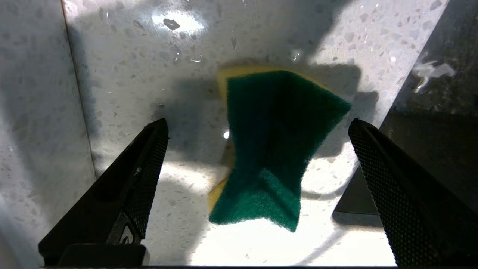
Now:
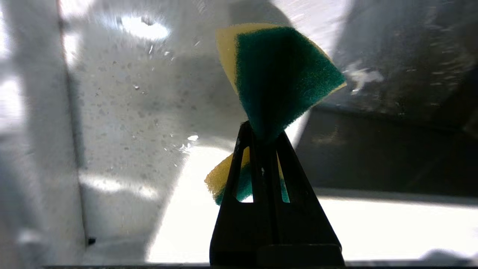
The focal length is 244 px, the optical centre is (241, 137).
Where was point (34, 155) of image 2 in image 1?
[41, 196]
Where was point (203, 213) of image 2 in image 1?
[240, 241]
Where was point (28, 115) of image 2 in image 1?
[28, 151]
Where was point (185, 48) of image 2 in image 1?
[218, 55]
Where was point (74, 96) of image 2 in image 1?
[89, 118]
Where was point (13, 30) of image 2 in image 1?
out of view
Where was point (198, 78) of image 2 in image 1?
hidden
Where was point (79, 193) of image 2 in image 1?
hidden
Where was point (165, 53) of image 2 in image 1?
[194, 62]
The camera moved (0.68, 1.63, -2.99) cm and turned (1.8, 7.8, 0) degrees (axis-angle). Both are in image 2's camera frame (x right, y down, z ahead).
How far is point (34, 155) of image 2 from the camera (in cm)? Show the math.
Same point in image 1: (41, 196)
Lens distortion: small
Corrected for the turn = (41, 196) rotated by (-1.8, -7.8, 0) degrees = (-24, 213)
Disparity in x = -24 - 34 = -58 px
Pixels from centre = -24 - 241 = -265 px
Depth = (focal length · move right - pixels from centre · move ahead) / disparity = (244 · 0.68 - (-265) · (-2.99)) / (-58) = (165.92 - 792.35) / (-58) = -626.43 / (-58) = 10.8 cm
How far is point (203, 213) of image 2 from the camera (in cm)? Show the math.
Same point in image 1: (240, 241)
Lens distortion: small
Corrected for the turn = (240, 241) rotated by (-1.8, -7.8, 0) degrees = (206, 251)
Disparity in y = 251 - 213 = 38 px
Pixels from centre = 251 - 137 = 114 px
Depth = (focal length · move down - pixels from centre · move ahead) / disparity = (244 · 1.63 - 114 · (-2.99)) / 38 = (397.72 - (-340.86)) / 38 = 738.58 / 38 = 19.4 cm
